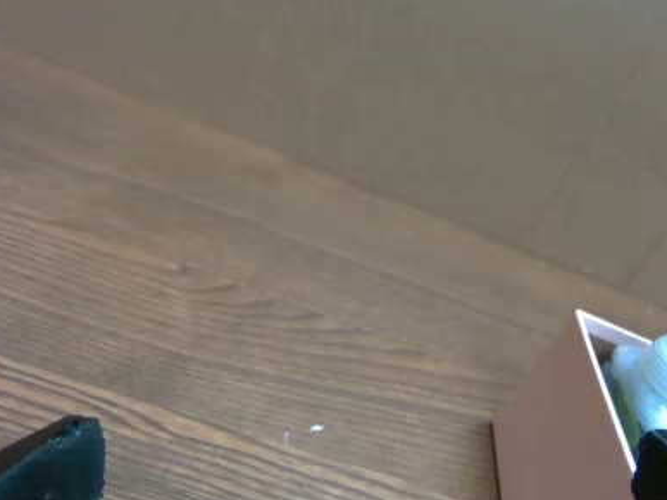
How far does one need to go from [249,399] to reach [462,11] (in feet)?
1.329

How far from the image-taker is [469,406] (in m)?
0.378

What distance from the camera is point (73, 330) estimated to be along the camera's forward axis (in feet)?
1.029

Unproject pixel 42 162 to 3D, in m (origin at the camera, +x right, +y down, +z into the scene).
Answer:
(-0.219, -0.066, 0.434)

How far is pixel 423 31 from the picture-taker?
53.2 cm

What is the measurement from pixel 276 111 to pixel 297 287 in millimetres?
240

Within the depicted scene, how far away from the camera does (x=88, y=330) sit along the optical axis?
317 mm

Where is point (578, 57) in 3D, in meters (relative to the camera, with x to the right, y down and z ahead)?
(0.238, -0.186, 0.528)

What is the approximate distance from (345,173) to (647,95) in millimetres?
316

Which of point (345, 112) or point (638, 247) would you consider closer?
point (345, 112)

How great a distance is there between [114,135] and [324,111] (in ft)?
0.667

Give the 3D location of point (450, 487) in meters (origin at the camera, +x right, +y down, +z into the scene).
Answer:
(0.067, 0.135, 0.314)

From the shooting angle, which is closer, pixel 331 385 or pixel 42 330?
pixel 42 330

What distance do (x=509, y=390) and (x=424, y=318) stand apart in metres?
0.085

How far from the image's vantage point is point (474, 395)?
1.276 feet

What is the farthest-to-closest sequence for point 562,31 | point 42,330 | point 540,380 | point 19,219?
1. point 562,31
2. point 19,219
3. point 540,380
4. point 42,330

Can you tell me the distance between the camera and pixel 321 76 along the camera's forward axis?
564mm

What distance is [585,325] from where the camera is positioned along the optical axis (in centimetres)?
31.2

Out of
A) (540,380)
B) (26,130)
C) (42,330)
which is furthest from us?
(26,130)

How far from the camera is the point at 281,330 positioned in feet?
1.228

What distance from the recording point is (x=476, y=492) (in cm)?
31.8

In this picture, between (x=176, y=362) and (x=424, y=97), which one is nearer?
(x=176, y=362)

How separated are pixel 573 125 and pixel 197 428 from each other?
0.471 meters
